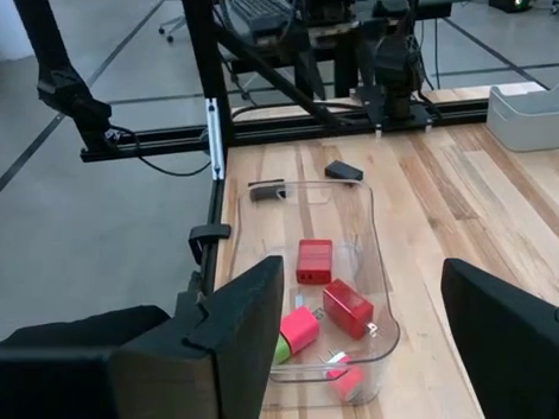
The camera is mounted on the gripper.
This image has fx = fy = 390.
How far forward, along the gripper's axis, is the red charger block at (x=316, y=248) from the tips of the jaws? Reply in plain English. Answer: 37.2 cm ahead.
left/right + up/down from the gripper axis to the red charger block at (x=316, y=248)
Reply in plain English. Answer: Move the gripper 2.6 cm to the left and 17.8 cm down.
